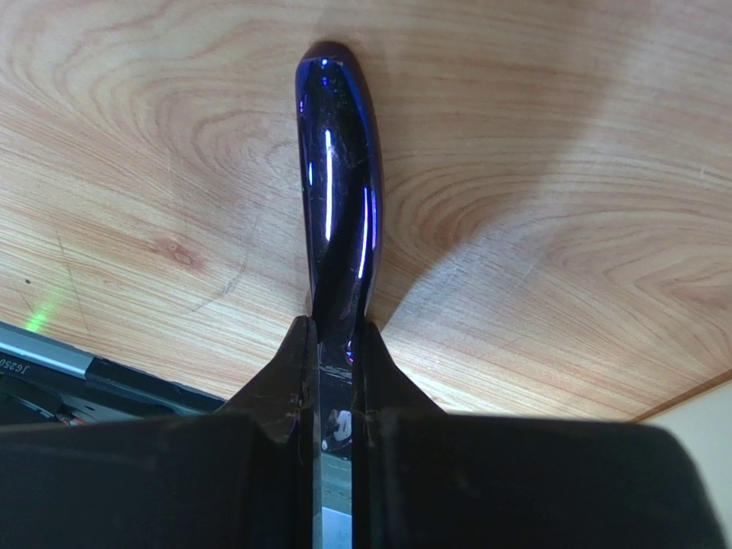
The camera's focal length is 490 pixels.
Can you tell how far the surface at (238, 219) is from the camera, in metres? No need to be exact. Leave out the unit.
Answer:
0.12
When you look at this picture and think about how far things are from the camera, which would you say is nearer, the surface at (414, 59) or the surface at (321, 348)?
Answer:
surface at (414, 59)
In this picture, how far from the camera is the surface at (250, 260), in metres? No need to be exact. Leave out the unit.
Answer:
0.13
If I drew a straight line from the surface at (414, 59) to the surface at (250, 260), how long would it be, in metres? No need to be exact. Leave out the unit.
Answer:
0.07
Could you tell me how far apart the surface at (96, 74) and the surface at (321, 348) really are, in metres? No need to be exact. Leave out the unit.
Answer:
0.08
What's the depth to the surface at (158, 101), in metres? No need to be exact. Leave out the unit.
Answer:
0.10
